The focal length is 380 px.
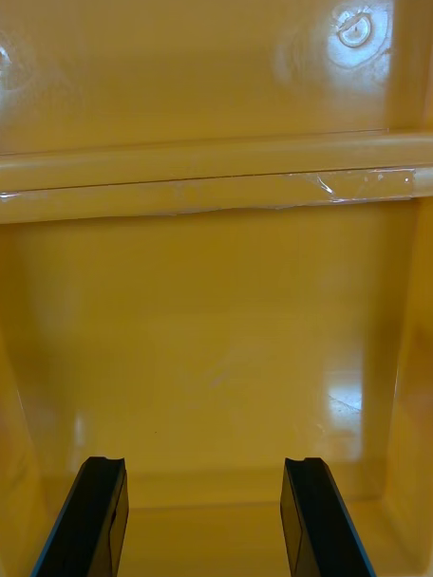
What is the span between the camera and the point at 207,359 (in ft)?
0.938

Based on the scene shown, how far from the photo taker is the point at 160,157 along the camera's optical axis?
0.177 m

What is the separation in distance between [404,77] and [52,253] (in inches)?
9.91

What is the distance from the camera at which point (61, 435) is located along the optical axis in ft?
1.004

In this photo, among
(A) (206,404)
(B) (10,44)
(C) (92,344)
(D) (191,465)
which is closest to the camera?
(B) (10,44)

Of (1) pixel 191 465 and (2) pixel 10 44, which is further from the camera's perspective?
(1) pixel 191 465

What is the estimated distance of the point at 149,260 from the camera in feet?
0.849

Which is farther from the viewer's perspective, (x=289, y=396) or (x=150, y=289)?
(x=289, y=396)

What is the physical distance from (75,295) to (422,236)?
244 mm

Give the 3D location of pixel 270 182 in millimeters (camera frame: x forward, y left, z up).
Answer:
(183, -26, 51)

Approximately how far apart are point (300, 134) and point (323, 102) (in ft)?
0.075

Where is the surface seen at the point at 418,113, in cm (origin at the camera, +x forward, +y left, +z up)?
(23.4, -12.6, 10.9)

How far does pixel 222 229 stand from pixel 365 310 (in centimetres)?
12.2

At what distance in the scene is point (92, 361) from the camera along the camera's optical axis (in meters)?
0.284

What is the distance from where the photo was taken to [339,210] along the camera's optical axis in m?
0.252

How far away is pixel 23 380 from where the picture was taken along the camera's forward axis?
0.945 ft

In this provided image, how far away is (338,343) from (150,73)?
22.4 centimetres

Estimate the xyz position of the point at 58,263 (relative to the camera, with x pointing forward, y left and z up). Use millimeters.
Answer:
(258, 110, 18)

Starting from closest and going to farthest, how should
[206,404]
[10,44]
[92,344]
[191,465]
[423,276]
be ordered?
[10,44], [423,276], [92,344], [206,404], [191,465]

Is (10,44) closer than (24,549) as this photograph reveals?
Yes

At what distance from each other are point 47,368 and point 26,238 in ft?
0.334

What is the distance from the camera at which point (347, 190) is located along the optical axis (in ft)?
0.608

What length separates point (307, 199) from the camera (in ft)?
0.610
